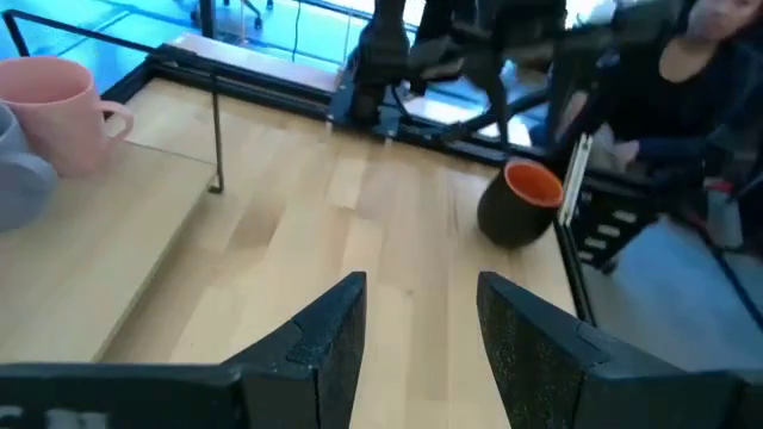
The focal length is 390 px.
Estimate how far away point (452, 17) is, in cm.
103.3
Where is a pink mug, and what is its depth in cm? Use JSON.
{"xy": [59, 110], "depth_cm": 36.8}
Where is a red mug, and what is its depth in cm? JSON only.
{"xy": [521, 203], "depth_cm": 50.9}
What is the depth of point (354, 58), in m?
0.658
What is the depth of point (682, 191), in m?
0.713
